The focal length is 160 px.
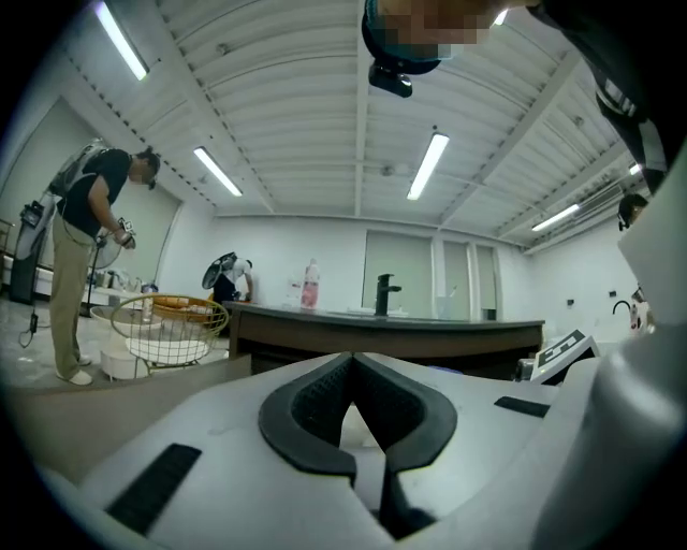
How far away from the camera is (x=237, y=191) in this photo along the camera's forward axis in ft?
9.188

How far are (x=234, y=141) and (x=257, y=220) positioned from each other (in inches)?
79.51

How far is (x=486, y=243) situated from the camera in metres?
3.160

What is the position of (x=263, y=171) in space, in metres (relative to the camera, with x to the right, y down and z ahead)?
(-1.478, -1.856, 2.432)

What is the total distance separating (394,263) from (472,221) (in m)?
1.954

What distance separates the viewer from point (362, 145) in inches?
71.72

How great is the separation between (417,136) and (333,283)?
2.715 m

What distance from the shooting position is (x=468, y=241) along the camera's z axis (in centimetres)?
322.3

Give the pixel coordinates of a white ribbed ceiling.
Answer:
[289,97]

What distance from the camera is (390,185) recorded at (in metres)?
2.484

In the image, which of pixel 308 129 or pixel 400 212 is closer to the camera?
pixel 308 129

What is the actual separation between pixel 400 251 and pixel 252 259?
10.665ft

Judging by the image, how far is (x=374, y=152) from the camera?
1.910m

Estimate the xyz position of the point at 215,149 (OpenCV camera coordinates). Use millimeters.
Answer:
(-2175, -2082, 1845)

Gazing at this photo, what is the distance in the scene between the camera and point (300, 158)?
215.4 centimetres

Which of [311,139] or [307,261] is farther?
[307,261]

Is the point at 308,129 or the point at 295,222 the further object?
the point at 295,222

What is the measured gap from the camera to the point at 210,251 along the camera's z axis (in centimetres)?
338.3
